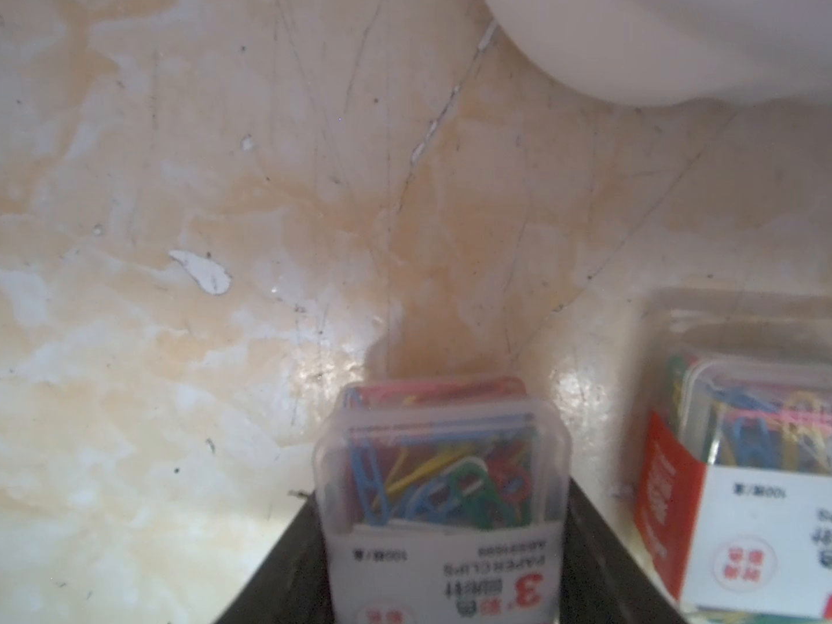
up-down alignment to the box @ x=799, y=458, tool frame	up 20 millimeters
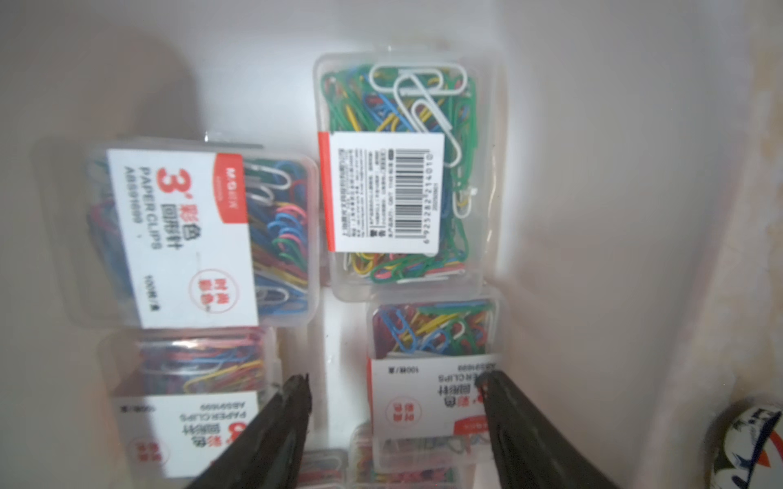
up-down alignment to the labelled case @ x=357, y=104, tool frame	up 85 millimeters
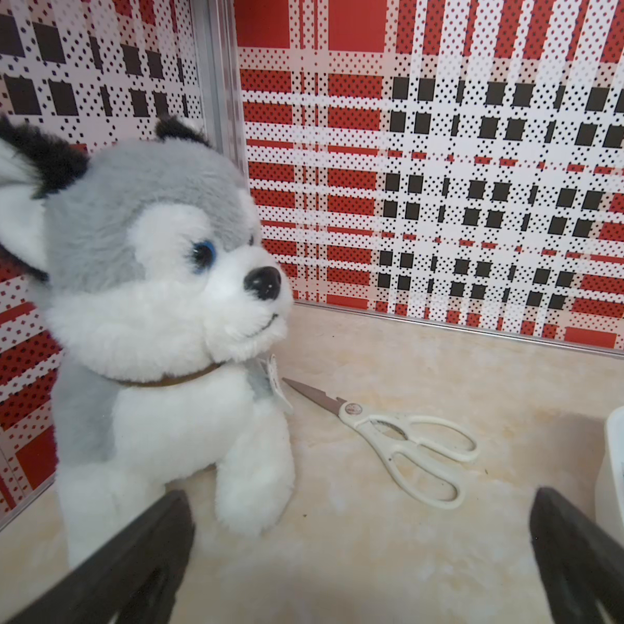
up-down alignment to the plush dog @ x=164, y=291, tool frame	up 28 millimeters
